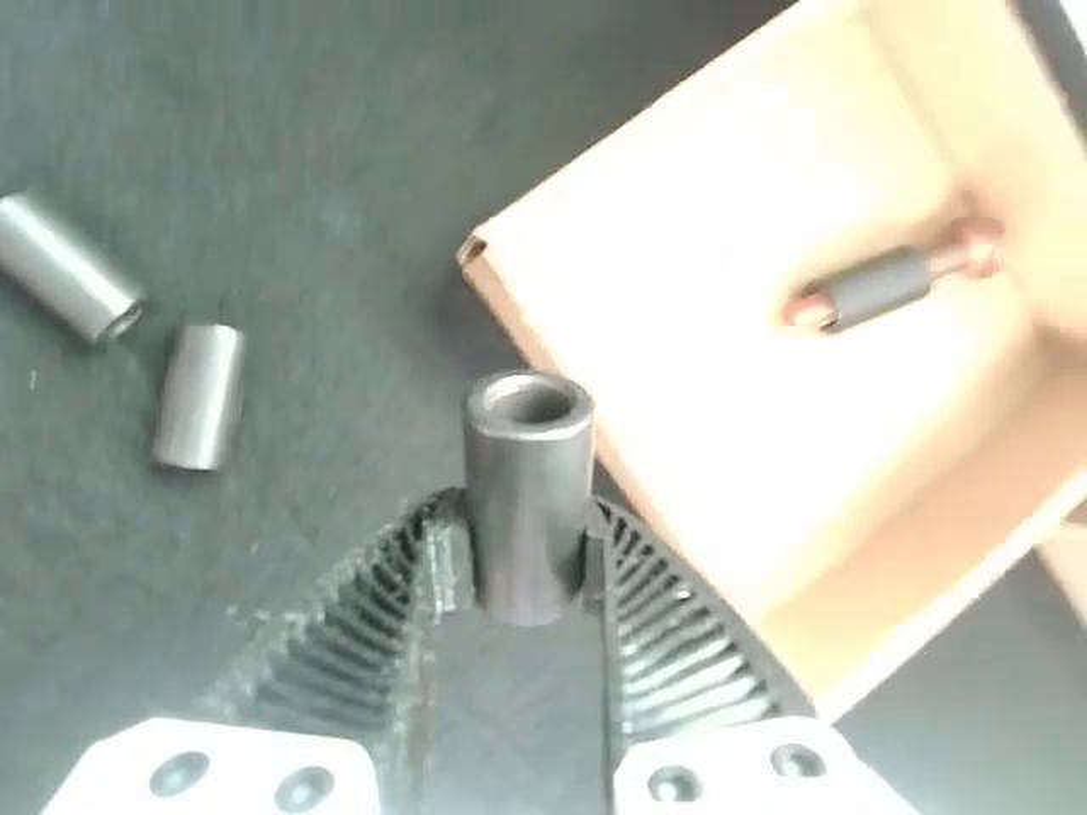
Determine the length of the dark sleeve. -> About 41 millimeters
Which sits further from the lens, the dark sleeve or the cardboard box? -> The cardboard box
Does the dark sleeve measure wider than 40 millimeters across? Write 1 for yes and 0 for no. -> 0
